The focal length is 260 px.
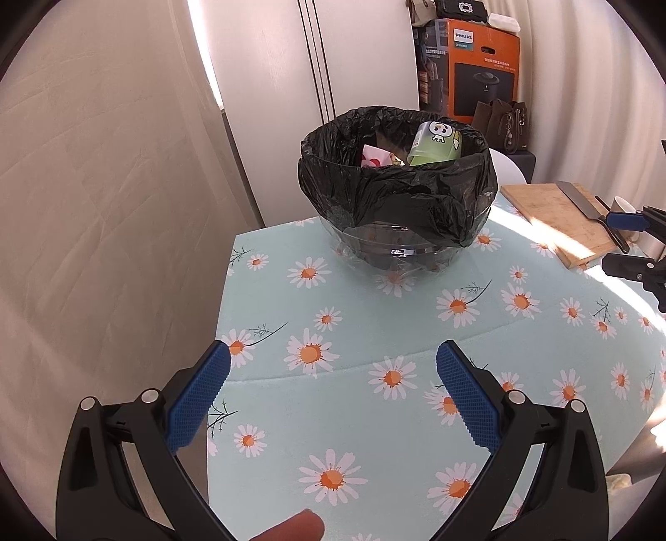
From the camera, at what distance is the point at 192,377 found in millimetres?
77

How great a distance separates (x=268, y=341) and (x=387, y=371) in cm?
15.7

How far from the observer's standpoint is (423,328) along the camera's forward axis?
30.1 cm

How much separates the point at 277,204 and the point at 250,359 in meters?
1.274

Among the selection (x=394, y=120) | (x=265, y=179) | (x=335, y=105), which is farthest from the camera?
(x=265, y=179)

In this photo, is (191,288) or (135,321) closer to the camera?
(135,321)

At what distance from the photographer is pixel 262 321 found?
1.135ft

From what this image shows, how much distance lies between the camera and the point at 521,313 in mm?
281

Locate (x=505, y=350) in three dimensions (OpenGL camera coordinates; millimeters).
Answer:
(216, -100, -254)

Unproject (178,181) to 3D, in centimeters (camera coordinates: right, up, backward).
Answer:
(-44.7, 26.0, -61.9)

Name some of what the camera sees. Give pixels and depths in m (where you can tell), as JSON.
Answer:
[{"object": "curtain", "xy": [104, 166]}, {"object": "daisy tablecloth", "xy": [333, 291], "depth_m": 0.363}, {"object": "lined bin", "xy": [396, 183], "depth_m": 0.207}]

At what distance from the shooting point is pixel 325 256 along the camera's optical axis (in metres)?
0.414

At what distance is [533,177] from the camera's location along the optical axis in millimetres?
910

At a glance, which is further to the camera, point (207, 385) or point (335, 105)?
point (335, 105)

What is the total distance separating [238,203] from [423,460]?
1.197 metres

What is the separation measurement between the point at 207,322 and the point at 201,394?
684 millimetres

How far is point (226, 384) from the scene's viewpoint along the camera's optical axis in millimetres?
285

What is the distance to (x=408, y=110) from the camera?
0.348 m
